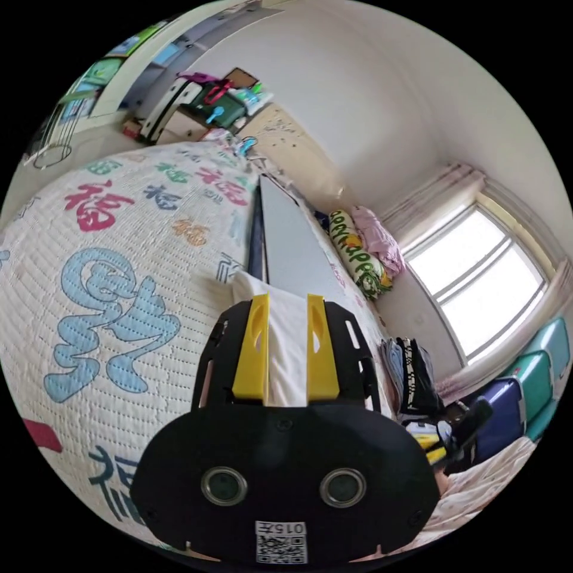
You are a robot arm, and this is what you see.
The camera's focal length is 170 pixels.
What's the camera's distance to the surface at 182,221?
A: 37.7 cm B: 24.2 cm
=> A
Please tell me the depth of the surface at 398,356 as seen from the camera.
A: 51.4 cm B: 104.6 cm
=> B
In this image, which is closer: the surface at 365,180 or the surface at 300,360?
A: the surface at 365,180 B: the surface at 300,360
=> B
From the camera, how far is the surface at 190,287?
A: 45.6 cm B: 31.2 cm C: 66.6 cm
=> B
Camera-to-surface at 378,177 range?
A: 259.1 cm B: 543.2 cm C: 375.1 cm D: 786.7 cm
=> A
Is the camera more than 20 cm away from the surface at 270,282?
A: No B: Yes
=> B
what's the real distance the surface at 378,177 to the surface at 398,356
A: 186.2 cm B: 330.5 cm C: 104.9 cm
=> B
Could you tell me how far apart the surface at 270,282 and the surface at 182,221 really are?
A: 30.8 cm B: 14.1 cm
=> A
